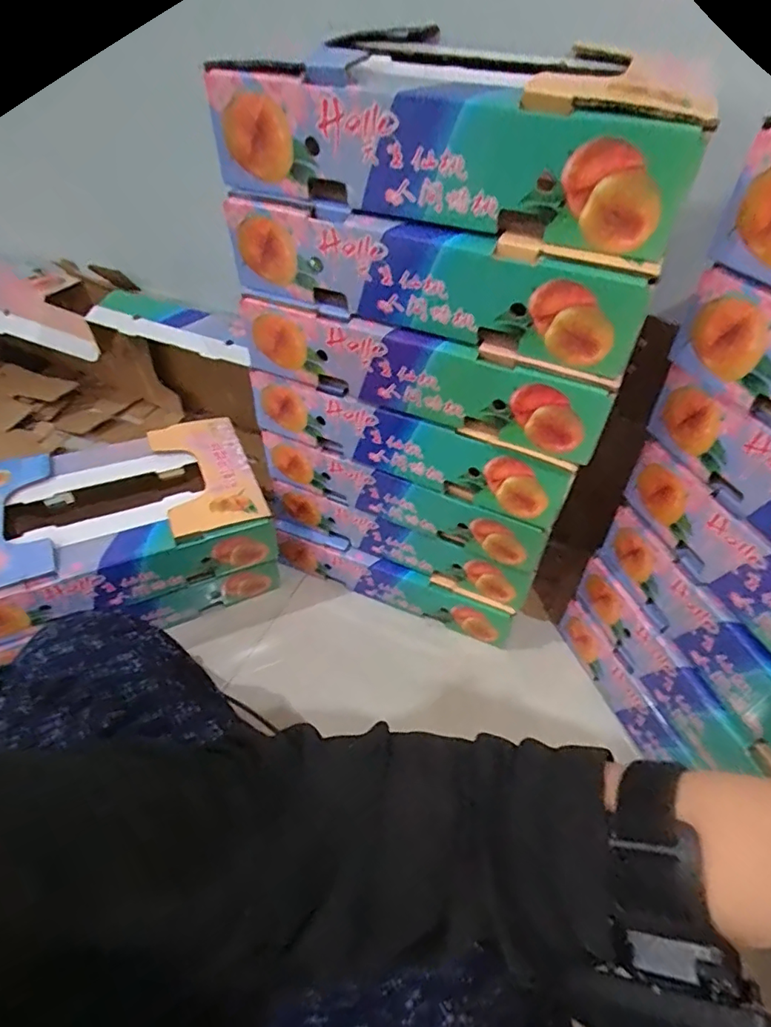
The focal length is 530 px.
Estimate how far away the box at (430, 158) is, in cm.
48.3
